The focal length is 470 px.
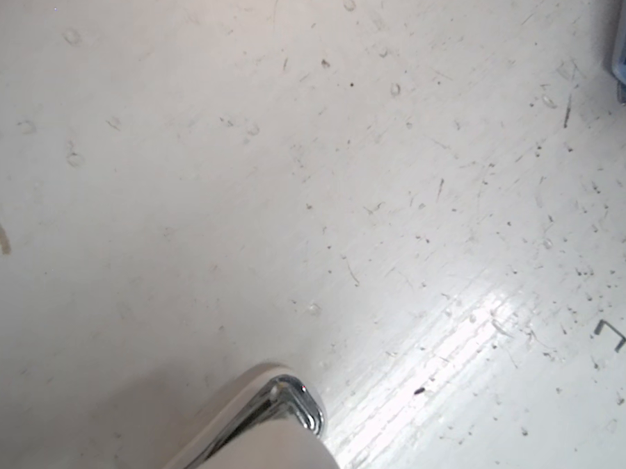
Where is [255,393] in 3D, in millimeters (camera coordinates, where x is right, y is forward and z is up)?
(-18, 142, -46)

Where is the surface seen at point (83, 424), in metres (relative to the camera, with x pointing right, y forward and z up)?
(-0.066, 0.130, -0.051)

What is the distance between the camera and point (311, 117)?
152 mm

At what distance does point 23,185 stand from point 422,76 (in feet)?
0.414

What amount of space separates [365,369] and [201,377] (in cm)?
5.2

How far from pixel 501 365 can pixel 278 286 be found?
84 mm

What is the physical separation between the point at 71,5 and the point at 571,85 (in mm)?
167

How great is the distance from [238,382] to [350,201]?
6.4 cm

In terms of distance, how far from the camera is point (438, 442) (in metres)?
0.156

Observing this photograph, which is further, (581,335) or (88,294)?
(581,335)

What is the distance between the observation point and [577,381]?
171mm

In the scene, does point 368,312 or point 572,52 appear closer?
point 368,312

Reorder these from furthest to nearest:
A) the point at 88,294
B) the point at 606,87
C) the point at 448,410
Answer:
1. the point at 606,87
2. the point at 448,410
3. the point at 88,294

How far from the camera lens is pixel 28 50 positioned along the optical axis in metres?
0.134

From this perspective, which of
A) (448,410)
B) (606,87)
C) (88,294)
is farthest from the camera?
(606,87)

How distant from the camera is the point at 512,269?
0.167 m

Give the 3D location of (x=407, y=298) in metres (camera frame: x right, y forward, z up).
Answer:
(0.032, 0.156, -0.020)

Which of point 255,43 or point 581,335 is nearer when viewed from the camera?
point 255,43

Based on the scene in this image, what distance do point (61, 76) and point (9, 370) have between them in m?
0.078

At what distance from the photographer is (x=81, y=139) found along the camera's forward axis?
13.5cm

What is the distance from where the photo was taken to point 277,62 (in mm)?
150

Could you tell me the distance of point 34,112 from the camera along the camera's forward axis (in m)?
0.133

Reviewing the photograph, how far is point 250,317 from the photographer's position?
0.144 meters
